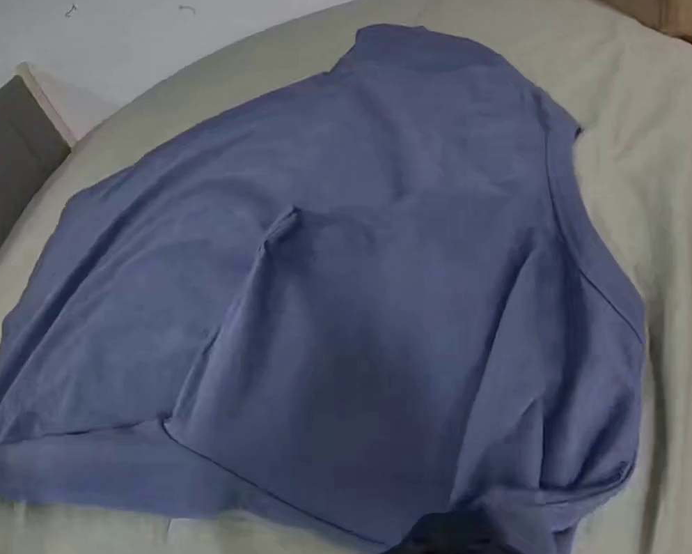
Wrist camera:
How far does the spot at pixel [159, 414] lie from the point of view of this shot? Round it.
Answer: about 22 cm
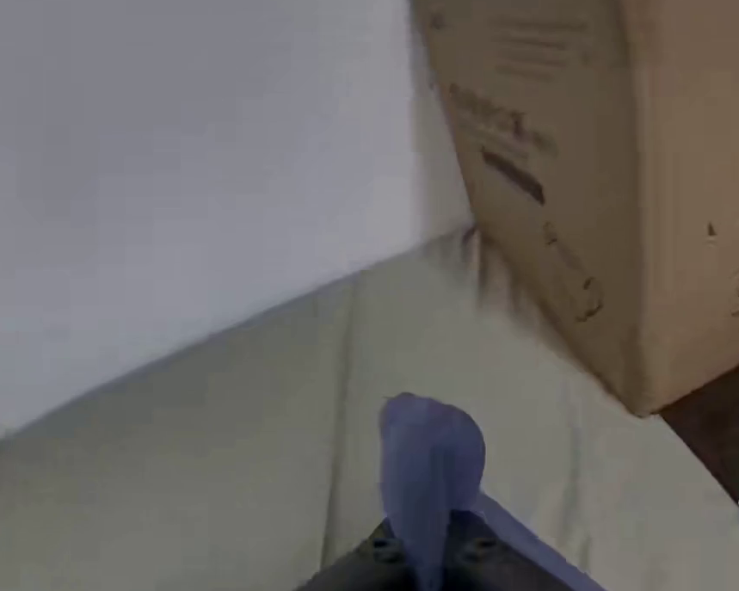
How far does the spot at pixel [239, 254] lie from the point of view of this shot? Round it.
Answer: about 97 cm
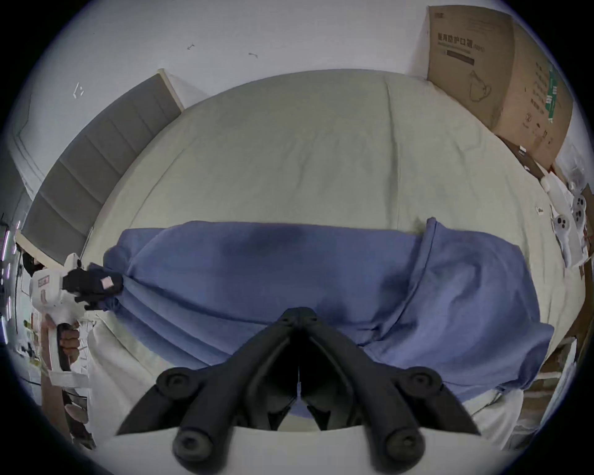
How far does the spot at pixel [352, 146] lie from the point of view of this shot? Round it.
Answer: about 24 cm
